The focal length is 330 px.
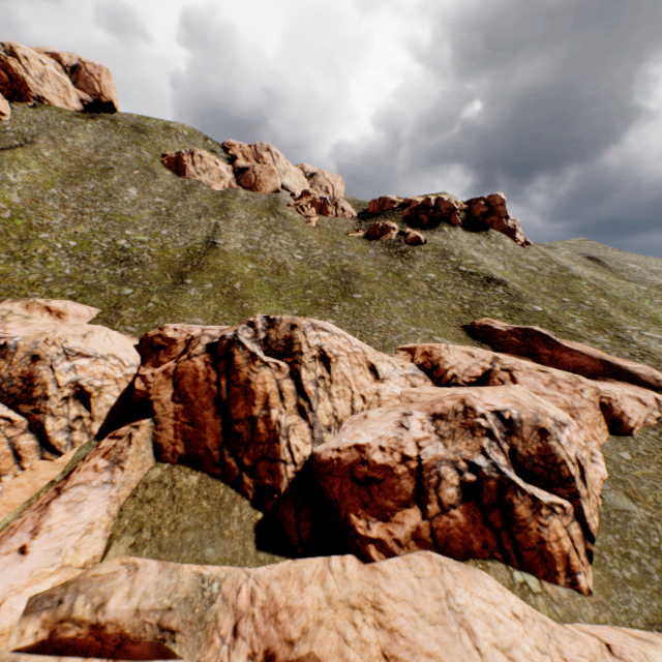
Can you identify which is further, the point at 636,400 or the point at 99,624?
the point at 636,400

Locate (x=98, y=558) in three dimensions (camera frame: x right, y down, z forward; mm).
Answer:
(-10989, 10745, 15664)

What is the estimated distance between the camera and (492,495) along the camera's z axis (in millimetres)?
16453

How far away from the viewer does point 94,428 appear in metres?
21.8

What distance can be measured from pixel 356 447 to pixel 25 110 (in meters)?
96.1

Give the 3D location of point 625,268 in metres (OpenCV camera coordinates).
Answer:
(62.01, -13.19, 69.75)

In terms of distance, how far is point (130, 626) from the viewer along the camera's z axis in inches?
487

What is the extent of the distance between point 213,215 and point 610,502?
61.0m

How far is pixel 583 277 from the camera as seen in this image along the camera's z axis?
52.6 metres

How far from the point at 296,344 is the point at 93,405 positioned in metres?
13.9

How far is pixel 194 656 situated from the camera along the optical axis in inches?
505

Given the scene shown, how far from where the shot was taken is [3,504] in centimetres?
1742

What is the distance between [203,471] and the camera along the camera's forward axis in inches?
789

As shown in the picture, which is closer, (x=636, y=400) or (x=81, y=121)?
(x=636, y=400)

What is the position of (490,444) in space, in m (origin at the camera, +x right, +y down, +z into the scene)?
(8.68, 6.15, 17.98)

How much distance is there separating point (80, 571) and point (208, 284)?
100ft

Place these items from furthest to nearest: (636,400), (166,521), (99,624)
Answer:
(636,400), (166,521), (99,624)

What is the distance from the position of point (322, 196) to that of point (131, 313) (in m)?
51.5

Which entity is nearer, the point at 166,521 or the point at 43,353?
the point at 166,521

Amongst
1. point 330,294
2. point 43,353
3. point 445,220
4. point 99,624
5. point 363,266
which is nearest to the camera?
point 99,624

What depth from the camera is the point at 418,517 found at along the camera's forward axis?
16.2m

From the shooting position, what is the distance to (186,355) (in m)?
23.4

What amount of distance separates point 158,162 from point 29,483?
2789 inches
